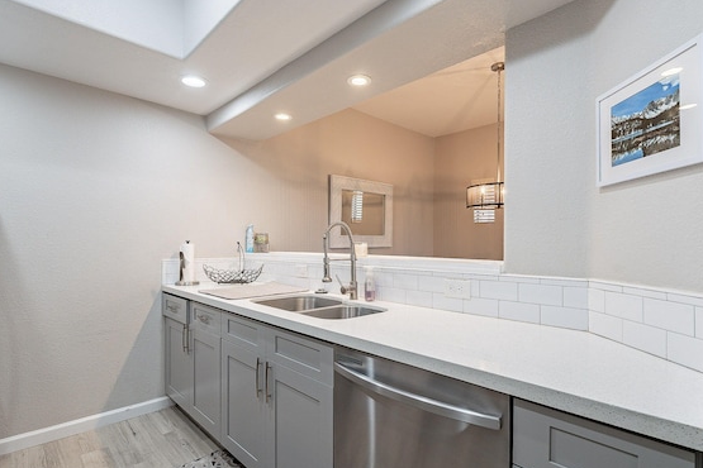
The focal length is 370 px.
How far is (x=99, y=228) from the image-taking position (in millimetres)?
2474

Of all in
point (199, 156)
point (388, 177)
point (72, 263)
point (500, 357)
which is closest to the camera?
point (500, 357)

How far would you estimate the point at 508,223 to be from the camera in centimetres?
166

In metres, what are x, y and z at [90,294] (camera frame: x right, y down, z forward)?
(-1.82, 0.42, 2.43)

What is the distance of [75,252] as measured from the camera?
2.37 metres

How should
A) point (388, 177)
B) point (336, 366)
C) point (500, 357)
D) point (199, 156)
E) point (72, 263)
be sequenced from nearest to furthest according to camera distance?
point (500, 357) < point (336, 366) < point (72, 263) < point (199, 156) < point (388, 177)

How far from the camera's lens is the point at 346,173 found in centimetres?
410

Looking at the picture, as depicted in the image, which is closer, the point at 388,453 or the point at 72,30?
the point at 388,453

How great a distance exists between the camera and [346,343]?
4.27ft

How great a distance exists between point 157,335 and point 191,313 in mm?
632

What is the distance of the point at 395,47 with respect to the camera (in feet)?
5.98

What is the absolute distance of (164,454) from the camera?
2.09m

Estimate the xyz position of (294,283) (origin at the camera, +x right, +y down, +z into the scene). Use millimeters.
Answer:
(-432, 378, 2700)

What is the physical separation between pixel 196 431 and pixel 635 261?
2.60 m

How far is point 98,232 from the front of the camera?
8.11 ft

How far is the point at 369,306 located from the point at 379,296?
190mm

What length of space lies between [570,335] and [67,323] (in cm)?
288

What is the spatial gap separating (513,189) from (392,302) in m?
0.85

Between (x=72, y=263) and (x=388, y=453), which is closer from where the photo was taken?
(x=388, y=453)

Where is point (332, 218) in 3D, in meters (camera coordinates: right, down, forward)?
(-0.21, -0.16, 3.89)

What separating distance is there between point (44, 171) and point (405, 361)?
2.56 metres

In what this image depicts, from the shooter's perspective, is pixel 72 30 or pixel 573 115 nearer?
pixel 573 115

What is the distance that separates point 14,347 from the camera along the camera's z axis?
2.12m
